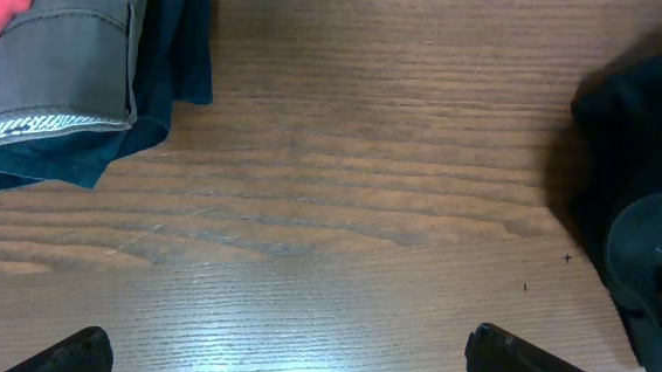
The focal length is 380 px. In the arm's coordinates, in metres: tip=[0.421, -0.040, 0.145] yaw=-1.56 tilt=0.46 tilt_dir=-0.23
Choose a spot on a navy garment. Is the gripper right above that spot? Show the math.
Navy garment: at (70, 158)
Spot straight below the gripper: (260, 260)
Offset right in the image ≈ -0.094 m
Offset up in the image ≈ 0.057 m
Image right, in the arm's axes = (cos(yaw), sin(yaw)) = (cos(-1.56), sin(-1.56)) = (0.011, -1.000)
Image up, in the arm's axes = (-sin(yaw), cos(yaw)) = (1.000, 0.011)
Move = offset right * image right + offset up * image up = -0.094 * (0.011, -1.000) + 0.057 * (1.000, 0.011) = (0.056, 0.095) m
New position = tip + move = (0.421, -0.040) + (0.056, 0.095) = (0.477, 0.055) m
Length of the move = sqrt(0.056^2 + 0.095^2) = 0.110 m
Lined up (within 0.02 m)? 0.110 >= 0.02, so no
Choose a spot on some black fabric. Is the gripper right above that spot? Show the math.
Black fabric: at (632, 162)
Spot straight below the gripper: (260, 260)
Offset right in the image ≈ 0.246 m
Offset up in the image ≈ 0.067 m
Image right, in the arm's axes = (cos(yaw), sin(yaw)) = (cos(-1.56), sin(-1.56)) = (0.011, -1.000)
Image up, in the arm's axes = (-sin(yaw), cos(yaw)) = (1.000, 0.011)
Move = offset right * image right + offset up * image up = 0.246 * (0.011, -1.000) + 0.067 * (1.000, 0.011) = (0.070, -0.245) m
New position = tip + move = (0.421, -0.040) + (0.070, -0.245) = (0.491, -0.285) m
Length of the move = sqrt(0.070^2 + (-0.245)^2) = 0.255 m
Lined up (within 0.02 m)? 0.255 >= 0.02, so no
